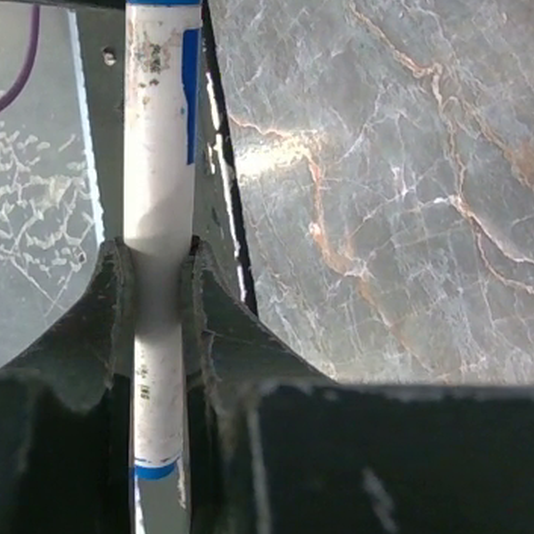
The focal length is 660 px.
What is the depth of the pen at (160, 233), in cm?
13.8
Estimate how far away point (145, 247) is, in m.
0.135
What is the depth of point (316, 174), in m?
0.281
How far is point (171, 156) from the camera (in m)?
0.130
